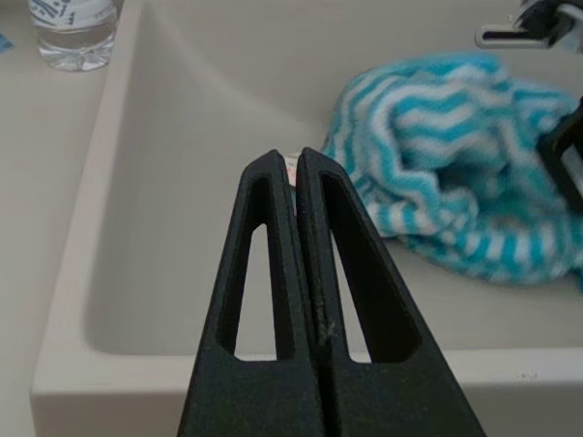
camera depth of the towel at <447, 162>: 38.4 cm
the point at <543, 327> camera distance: 40.0 cm
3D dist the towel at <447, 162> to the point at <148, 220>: 18.0 cm
